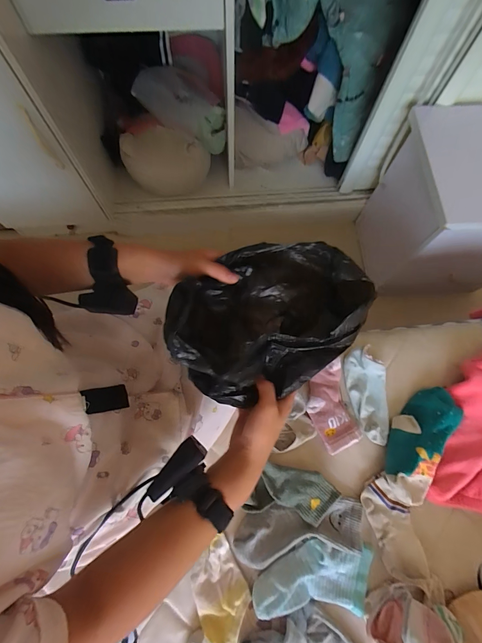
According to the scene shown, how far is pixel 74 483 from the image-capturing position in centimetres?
29.3

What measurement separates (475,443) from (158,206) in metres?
1.050

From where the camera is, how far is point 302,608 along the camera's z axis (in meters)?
0.474

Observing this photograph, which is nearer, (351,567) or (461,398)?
(351,567)

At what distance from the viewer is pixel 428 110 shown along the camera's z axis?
29.95 inches

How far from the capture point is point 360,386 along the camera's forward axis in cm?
57.4

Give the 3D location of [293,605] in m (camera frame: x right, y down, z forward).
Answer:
(0.078, 0.423, 0.462)

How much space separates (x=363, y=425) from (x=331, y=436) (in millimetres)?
64

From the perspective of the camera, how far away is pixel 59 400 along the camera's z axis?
272 millimetres

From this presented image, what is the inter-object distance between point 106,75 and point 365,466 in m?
1.257

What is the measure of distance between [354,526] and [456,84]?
98.8 centimetres

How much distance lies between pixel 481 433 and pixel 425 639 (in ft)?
1.034

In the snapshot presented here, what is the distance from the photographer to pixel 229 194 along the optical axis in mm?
1053

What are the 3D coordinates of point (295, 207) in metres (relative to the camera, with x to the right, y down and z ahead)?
(0.190, -0.392, 1.072)

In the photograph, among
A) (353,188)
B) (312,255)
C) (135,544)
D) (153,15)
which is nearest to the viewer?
(135,544)

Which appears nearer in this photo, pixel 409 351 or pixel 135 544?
pixel 135 544

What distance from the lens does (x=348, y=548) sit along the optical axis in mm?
491

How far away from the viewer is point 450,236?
0.725 metres

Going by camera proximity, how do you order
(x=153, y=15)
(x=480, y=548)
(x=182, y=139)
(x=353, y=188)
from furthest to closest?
(x=353, y=188) > (x=182, y=139) > (x=153, y=15) > (x=480, y=548)

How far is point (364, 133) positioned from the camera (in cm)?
91.4

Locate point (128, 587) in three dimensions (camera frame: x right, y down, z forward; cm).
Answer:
(-10.1, 23.9, 27.9)

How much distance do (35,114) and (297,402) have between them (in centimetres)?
81.7

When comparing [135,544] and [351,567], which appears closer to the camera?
[135,544]
